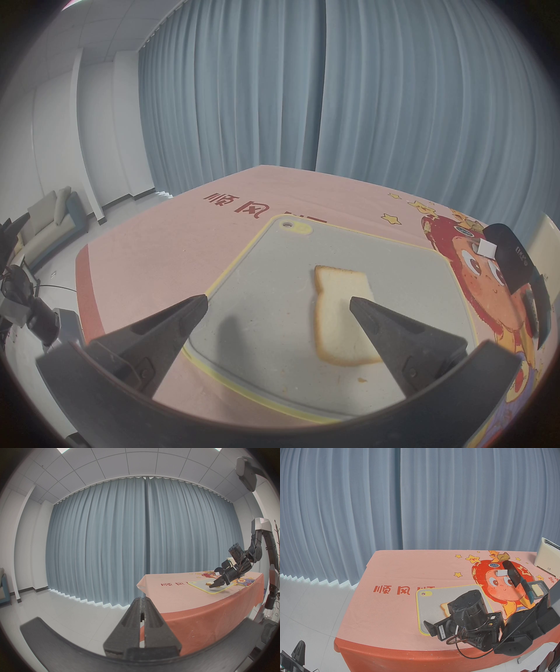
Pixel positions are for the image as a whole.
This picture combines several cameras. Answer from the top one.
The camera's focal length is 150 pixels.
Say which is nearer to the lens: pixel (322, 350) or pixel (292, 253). Pixel (322, 350)
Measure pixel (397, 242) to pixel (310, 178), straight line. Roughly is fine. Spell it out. Two hundred ninety-two millimetres
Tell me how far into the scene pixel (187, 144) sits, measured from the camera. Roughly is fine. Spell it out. One thousand four hundred twenty-eight millimetres
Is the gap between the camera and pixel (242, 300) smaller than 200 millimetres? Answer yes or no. Yes
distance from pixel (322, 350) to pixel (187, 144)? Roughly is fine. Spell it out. One thousand nine hundred eighty-six millimetres
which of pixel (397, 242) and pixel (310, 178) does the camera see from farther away Pixel (310, 178)
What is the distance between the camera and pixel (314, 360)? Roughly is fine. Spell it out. Seventy-four millimetres
